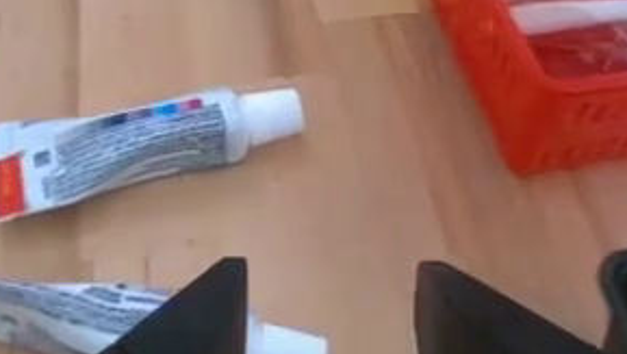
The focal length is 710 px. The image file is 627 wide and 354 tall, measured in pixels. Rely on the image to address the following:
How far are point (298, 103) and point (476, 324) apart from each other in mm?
150

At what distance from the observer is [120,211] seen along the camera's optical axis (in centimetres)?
22.1

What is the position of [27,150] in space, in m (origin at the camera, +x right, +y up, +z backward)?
(-0.088, 0.008, -0.213)

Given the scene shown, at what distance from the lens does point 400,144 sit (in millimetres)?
243

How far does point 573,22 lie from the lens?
249 mm

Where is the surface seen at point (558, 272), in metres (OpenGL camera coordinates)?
(0.074, -0.029, -0.218)

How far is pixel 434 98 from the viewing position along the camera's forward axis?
0.837 feet

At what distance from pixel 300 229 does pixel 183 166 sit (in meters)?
0.042

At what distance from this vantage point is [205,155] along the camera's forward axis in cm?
22.0

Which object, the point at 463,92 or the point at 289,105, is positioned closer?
the point at 289,105

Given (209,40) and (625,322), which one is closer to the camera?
(625,322)

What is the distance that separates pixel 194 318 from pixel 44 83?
0.636ft

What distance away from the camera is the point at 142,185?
0.227 meters

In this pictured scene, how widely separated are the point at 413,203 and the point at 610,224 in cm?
6.2

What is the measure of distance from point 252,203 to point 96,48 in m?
0.091

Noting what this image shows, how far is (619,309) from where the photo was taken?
0.151m

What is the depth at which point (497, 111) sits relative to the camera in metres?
0.234

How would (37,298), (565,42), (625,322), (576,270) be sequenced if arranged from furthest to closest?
(565,42) > (576,270) > (37,298) > (625,322)

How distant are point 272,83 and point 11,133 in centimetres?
9.0

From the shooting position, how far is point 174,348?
2.90 inches

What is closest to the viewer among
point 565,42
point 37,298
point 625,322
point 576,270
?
point 625,322

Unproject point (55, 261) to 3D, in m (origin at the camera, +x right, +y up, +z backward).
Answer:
(-0.078, -0.025, -0.210)
